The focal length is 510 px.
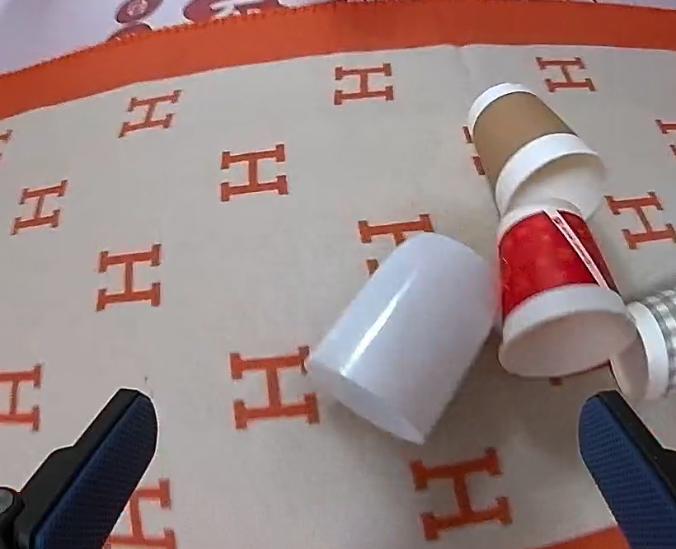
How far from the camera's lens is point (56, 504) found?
0.070m

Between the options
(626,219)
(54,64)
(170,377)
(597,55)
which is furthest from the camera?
(54,64)

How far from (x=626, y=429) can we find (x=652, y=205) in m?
0.284

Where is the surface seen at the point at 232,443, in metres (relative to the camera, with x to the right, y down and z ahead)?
(-0.056, 0.089, 0.253)

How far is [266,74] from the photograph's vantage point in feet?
1.251

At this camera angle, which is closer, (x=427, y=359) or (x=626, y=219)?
(x=427, y=359)

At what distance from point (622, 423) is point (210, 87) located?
378 millimetres

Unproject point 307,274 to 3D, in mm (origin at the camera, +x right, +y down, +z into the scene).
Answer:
(-18, 0, 297)

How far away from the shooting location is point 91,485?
0.265 feet

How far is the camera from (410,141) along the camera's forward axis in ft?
1.116

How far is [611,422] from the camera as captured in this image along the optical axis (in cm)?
9.1

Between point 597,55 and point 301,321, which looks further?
point 597,55

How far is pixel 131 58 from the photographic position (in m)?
0.410

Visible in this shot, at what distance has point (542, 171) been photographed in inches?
9.71

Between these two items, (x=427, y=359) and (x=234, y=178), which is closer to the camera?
(x=427, y=359)

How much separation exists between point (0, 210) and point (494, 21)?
1.492 feet

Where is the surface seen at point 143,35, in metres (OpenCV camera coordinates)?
(-0.191, -0.229, 0.426)

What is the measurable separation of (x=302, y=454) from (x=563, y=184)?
20.2 cm

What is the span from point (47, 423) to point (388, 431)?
0.201 metres

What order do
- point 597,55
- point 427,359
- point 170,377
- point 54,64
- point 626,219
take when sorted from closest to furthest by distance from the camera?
point 427,359, point 170,377, point 626,219, point 597,55, point 54,64

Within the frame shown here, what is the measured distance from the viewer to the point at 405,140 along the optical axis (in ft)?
1.117

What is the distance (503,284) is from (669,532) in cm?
18.9

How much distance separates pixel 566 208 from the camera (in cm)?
24.7
